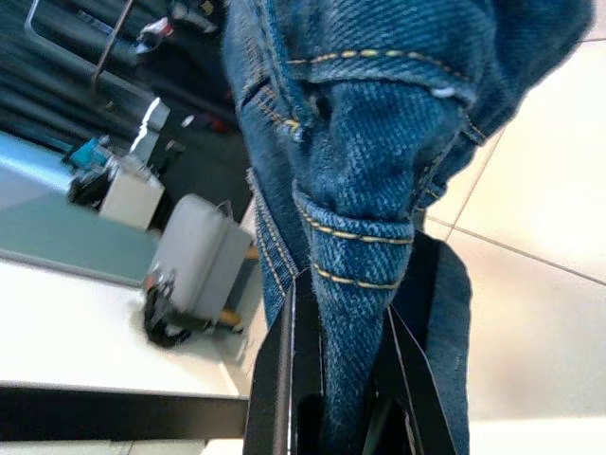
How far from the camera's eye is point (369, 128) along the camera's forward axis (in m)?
0.065

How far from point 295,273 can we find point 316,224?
0.054 metres

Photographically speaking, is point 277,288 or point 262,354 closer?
point 262,354

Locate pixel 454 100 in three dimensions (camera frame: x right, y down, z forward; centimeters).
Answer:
(2.6, -2.2, 6.7)

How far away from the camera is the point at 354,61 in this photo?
0.213ft

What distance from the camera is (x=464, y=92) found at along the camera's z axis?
6.7cm

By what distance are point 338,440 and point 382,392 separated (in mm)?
12

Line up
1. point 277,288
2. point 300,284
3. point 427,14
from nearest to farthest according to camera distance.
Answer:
1. point 427,14
2. point 300,284
3. point 277,288

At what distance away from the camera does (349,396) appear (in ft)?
0.221

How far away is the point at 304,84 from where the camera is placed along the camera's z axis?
0.248 ft

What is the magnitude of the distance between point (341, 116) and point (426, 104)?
1.4 cm

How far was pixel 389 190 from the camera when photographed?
6.6 centimetres

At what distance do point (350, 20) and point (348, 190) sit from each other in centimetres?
2.9

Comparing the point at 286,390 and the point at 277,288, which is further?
the point at 277,288

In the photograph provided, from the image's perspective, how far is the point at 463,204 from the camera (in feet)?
3.556

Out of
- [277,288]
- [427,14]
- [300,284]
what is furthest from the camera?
[277,288]

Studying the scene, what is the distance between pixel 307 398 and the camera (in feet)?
0.212

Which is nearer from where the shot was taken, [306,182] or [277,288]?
[306,182]

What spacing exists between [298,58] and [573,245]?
96.9 centimetres

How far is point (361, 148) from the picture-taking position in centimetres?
6.6

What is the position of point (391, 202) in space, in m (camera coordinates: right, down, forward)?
(0.015, -0.004, 0.067)

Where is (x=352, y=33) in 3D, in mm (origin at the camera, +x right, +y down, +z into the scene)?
(8, -33, 66)
